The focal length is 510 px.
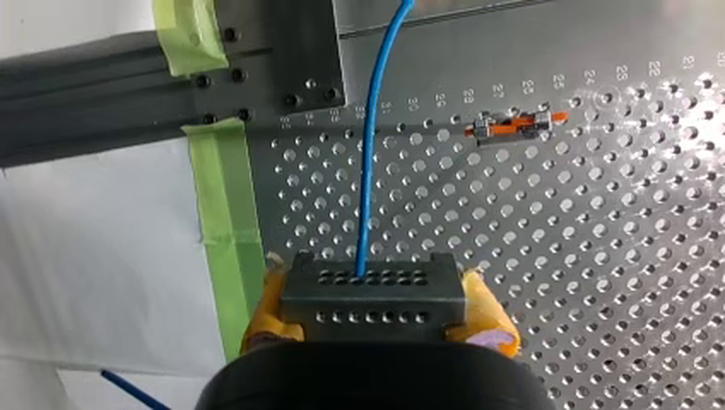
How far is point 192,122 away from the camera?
41.9 centimetres

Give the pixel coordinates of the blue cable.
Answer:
[371, 154]

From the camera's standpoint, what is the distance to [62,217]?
461 millimetres

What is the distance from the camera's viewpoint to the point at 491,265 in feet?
1.256

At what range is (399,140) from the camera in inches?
15.05

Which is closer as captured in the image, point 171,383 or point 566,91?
point 566,91

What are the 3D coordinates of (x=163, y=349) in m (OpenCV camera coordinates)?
(-0.179, 0.115, 0.458)

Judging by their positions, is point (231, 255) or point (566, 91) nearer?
point (566, 91)

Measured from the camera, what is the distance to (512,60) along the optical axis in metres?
0.357

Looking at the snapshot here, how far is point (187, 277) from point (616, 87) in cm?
36.0

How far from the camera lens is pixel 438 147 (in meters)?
0.377

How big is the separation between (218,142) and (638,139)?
1.014 ft

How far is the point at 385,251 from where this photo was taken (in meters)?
0.398

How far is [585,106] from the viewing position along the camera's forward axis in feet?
1.155

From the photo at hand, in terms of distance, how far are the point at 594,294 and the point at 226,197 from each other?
291mm

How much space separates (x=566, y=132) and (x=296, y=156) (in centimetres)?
19.8

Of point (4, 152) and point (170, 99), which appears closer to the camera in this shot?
point (170, 99)

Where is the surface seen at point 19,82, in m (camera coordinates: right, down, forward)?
(-0.302, -0.120, 0.451)
